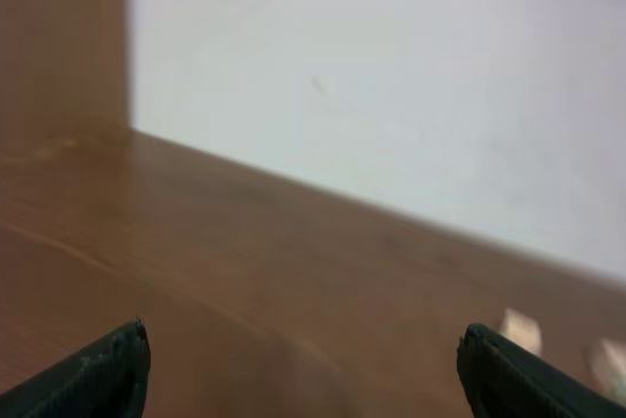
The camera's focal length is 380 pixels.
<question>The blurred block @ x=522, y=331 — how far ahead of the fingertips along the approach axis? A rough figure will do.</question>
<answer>Projected onto the approach axis, the distance from the fingertips to the blurred block @ x=522, y=331 comes to 20 centimeters.</answer>
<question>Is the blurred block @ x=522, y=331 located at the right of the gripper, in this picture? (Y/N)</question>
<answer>Y</answer>
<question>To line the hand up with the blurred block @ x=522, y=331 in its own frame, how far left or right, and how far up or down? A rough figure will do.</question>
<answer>The alignment correction needed for the blurred block @ x=522, y=331 in the end effector's frame is 21 centimeters to the right and 19 centimeters down.</answer>
